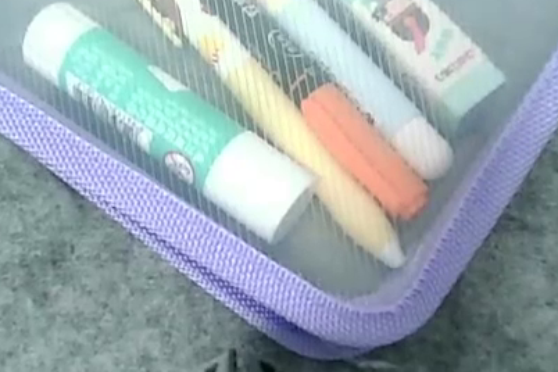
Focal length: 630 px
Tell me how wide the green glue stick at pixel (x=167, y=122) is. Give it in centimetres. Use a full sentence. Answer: The width of the green glue stick at pixel (x=167, y=122) is 2.0 centimetres.
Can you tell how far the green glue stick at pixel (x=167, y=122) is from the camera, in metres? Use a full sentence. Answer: The estimated depth of the green glue stick at pixel (x=167, y=122) from the camera is 0.161 metres.
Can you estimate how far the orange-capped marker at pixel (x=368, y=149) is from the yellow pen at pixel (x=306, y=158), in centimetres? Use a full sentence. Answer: In the real scene, the yellow pen at pixel (x=306, y=158) and the orange-capped marker at pixel (x=368, y=149) are separated by 1.7 centimetres, point to point.
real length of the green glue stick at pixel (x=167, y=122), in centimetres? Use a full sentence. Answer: Taking its longest dimension, the green glue stick at pixel (x=167, y=122) measures about 8.4 centimetres.
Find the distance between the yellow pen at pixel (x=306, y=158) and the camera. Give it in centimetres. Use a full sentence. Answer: In camera coordinates, the yellow pen at pixel (x=306, y=158) has a depth of 16.9 centimetres.
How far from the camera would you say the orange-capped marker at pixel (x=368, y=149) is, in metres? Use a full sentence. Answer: From where the picture was taken, the orange-capped marker at pixel (x=368, y=149) is about 0.168 metres away.
